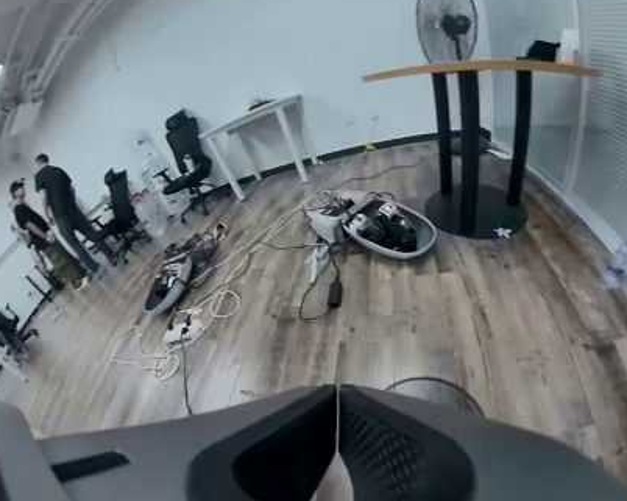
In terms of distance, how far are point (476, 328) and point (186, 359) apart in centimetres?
122.3

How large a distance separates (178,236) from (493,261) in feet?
8.721

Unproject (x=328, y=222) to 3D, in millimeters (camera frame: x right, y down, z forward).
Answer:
(74, -144, 1197)

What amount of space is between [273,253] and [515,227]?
131.4 cm

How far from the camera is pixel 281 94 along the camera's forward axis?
218.4cm

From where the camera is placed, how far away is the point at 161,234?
2689 mm

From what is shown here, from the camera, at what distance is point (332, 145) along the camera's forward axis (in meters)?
2.418

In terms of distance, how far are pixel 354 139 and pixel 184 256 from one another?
1.927 m

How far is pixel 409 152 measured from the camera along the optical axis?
6.645 ft

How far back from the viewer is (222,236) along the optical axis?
1.882 meters

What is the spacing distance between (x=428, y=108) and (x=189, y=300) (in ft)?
8.373

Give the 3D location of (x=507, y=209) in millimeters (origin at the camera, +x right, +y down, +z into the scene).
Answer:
(1015, -239, 1004)

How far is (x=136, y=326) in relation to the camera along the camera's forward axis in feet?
4.462

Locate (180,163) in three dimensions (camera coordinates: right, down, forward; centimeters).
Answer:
(-160.1, -105.5, 262.8)

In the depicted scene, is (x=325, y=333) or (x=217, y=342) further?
(x=217, y=342)

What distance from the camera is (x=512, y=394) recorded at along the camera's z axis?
44.4cm

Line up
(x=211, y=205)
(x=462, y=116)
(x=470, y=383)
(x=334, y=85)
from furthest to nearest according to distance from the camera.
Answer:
1. (x=211, y=205)
2. (x=334, y=85)
3. (x=462, y=116)
4. (x=470, y=383)

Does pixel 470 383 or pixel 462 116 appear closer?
pixel 470 383

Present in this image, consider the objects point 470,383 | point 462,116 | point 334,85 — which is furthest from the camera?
point 334,85

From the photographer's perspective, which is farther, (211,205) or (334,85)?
(211,205)

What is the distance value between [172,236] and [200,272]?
1.201 meters

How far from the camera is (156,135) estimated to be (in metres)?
2.656

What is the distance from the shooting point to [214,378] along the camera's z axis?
857mm
